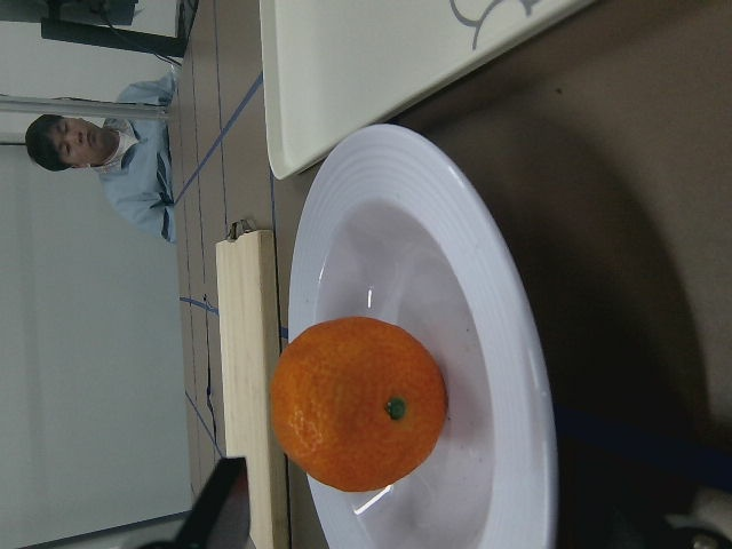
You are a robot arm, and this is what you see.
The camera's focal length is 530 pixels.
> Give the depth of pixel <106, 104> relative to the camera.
122.8 centimeters
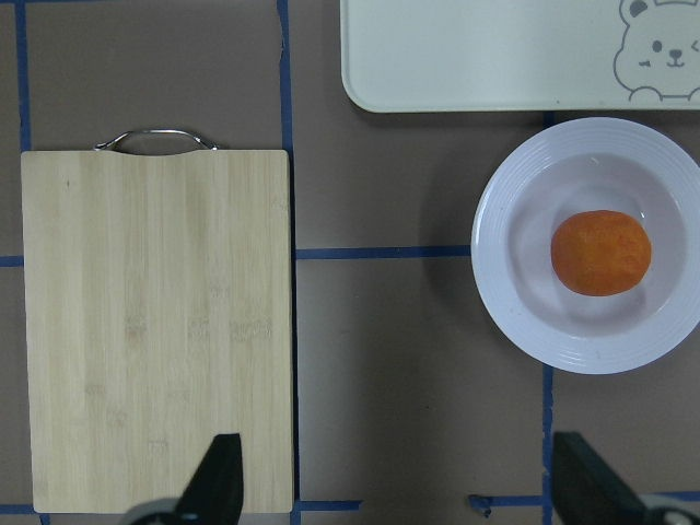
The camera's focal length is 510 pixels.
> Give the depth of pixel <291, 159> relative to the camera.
46.4 centimeters
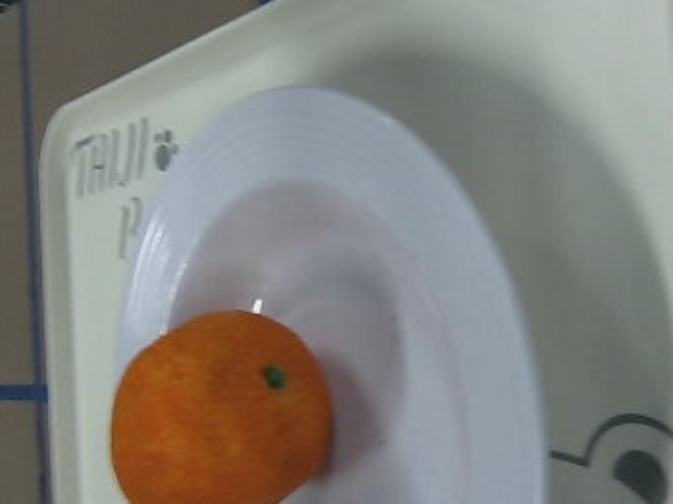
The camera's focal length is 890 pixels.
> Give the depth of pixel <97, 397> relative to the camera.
46.7 centimeters
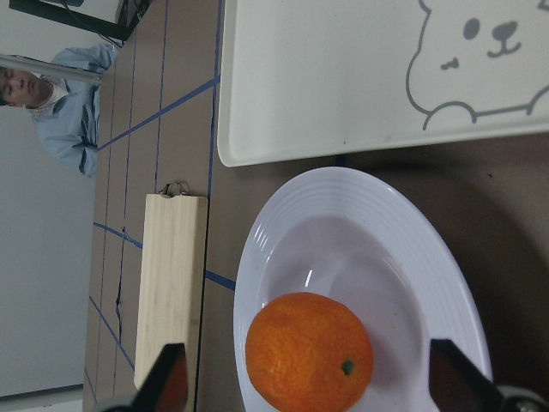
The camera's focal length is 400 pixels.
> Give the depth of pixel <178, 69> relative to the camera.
61.5 centimeters
